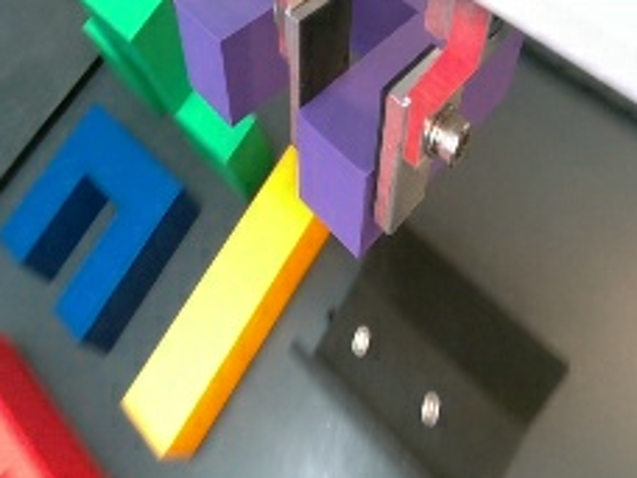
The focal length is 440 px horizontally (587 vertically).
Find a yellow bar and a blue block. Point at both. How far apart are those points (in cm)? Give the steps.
Yellow bar: pixel (236, 320), depth ≈ 25.8 cm
Blue block: pixel (93, 219), depth ≈ 33.6 cm
Offset in the image plane ≈ 13.6 cm
Depth offset = 33.6 − 25.8 = 7.8 cm
Total distance = √(offset in the image plane² + depth offset²) = √(13.6² + 7.8²) = 15.7 cm
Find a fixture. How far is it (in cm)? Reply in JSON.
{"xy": [448, 398], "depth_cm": 25.8}
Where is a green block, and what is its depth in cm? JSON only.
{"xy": [152, 34], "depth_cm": 25.5}
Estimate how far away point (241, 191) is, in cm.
30.9
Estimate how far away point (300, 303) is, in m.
0.294
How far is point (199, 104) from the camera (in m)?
0.296
